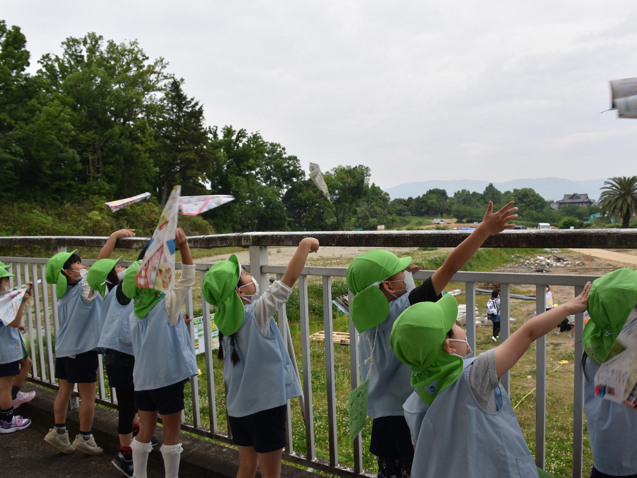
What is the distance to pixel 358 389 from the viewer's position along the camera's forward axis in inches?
84.6

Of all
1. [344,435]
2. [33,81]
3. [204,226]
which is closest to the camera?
[344,435]

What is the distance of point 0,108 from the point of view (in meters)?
27.0

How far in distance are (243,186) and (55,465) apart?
155ft

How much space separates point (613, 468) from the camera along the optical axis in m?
1.64

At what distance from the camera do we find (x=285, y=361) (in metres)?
2.50

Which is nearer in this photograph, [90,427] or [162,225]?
[162,225]

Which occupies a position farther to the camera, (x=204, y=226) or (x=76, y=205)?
(x=204, y=226)

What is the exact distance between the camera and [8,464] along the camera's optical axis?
11.7ft

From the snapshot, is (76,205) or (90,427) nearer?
(90,427)

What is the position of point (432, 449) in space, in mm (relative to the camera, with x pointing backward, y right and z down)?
(-1641, 372, 684)

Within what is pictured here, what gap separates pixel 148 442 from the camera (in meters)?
2.94

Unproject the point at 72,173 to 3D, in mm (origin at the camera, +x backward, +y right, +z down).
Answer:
(-33397, -15952, -4234)

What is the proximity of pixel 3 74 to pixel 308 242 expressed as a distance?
101ft

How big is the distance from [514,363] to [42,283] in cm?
411

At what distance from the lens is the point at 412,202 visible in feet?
49.0

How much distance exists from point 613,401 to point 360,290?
97cm

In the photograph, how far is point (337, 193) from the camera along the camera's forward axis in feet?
28.3

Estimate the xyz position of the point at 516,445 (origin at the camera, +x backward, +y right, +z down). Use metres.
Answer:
(-1.57, 0.62, 0.65)

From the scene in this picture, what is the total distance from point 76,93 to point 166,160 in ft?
30.8

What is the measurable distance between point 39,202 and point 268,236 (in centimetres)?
3236

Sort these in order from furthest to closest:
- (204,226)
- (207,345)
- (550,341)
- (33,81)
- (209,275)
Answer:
(204,226)
(33,81)
(550,341)
(207,345)
(209,275)

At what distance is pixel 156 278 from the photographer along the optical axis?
2.18 metres
